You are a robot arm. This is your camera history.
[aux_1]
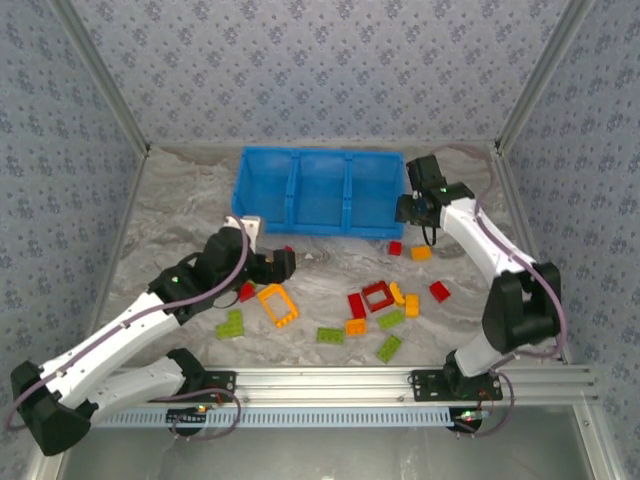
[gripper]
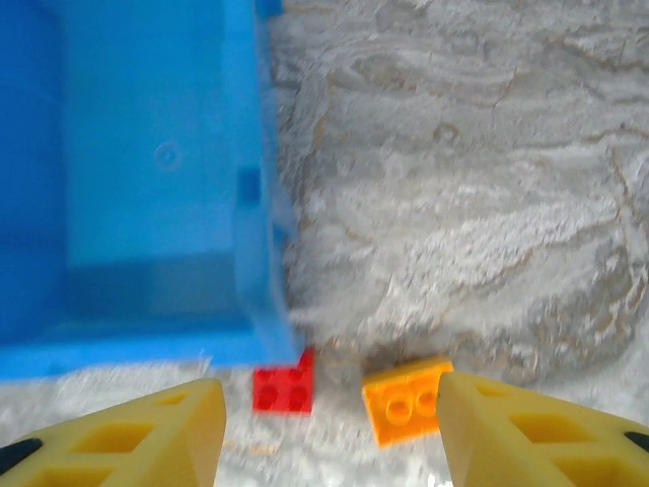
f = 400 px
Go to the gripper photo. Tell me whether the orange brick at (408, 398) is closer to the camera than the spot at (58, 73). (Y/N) Y
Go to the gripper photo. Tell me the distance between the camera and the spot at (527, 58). about 23.4 cm
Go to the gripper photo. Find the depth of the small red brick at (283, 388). about 20.7 cm
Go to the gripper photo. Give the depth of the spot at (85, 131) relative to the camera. about 23.6 cm
